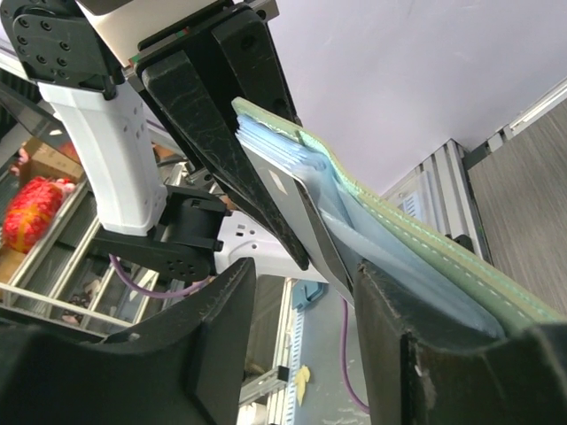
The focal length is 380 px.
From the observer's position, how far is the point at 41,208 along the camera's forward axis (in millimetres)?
3572

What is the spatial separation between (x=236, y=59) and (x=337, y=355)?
0.628 metres

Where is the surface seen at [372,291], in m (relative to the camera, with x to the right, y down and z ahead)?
(0.025, 0.022, 0.104)

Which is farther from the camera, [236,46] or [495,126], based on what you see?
[495,126]

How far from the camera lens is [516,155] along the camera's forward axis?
1.710 feet

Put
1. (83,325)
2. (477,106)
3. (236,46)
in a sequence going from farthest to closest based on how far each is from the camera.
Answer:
1. (83,325)
2. (477,106)
3. (236,46)

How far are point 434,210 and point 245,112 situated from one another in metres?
0.536

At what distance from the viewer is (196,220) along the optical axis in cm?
43.8

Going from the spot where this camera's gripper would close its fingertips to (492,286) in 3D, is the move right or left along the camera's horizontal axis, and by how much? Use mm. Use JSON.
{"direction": "right", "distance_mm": 51}

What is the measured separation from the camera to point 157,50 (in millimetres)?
172

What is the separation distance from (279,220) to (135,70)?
0.310 ft

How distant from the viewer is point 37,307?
3.423 metres

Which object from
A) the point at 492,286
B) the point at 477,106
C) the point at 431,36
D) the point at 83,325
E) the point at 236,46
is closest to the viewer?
the point at 492,286

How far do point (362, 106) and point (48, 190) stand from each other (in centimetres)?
383.3

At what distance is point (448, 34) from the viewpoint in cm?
54.0

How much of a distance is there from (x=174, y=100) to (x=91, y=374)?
0.150m

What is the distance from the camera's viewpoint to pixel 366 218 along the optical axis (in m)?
0.125

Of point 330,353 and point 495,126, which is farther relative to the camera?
point 330,353

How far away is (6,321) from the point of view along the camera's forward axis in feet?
11.037

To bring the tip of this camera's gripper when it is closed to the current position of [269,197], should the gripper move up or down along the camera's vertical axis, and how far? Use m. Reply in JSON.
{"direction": "up", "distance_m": 0.028}

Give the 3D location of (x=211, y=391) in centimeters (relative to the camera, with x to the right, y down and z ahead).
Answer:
(-1.4, 3.6, 7.8)

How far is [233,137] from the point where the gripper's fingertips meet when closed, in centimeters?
7.6

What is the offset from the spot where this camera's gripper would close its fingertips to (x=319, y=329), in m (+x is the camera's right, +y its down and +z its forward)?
(0.068, 0.223, 0.639)

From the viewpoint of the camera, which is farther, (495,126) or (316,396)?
(316,396)

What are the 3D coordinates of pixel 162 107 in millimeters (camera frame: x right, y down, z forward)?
(-53, -47, 175)

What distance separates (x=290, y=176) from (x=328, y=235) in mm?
27

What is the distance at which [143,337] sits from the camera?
0.235ft
